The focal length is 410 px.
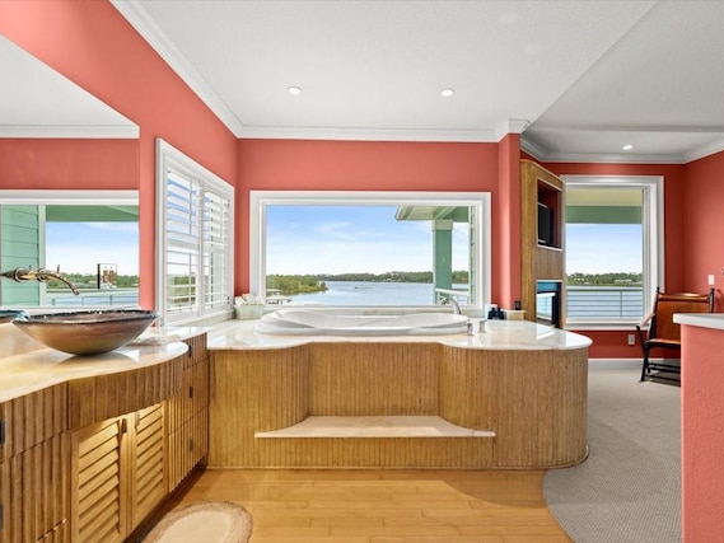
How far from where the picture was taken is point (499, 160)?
4.00 m

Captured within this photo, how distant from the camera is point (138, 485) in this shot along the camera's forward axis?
1.74 m

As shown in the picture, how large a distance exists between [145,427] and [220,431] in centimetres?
66

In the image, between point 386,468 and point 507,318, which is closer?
point 386,468

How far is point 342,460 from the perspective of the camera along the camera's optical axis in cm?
240

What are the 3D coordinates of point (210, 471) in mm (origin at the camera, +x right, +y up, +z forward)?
(-881, -1166, 2402)

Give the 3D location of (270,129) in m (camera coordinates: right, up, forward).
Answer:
(-0.88, 1.38, 3.96)

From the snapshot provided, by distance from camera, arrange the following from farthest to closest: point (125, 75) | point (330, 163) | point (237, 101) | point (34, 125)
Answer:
point (330, 163), point (237, 101), point (125, 75), point (34, 125)

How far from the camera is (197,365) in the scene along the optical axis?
7.46 ft

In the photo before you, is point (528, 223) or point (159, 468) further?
point (528, 223)

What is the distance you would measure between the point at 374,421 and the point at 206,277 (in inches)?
75.3

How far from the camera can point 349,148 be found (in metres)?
4.02

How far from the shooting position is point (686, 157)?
182 inches

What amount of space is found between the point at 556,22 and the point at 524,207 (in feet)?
5.92

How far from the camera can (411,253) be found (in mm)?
4433

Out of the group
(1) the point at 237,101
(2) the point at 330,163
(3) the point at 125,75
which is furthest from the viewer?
(2) the point at 330,163

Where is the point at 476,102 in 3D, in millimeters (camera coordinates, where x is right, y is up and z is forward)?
(955, 1408, 3349)

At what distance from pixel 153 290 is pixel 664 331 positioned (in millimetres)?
5061

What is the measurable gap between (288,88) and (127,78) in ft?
3.89

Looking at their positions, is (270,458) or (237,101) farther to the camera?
(237,101)

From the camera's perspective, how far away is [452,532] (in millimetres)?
1836

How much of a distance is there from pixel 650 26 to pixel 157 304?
338cm

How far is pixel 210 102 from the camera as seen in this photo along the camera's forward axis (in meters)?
3.27
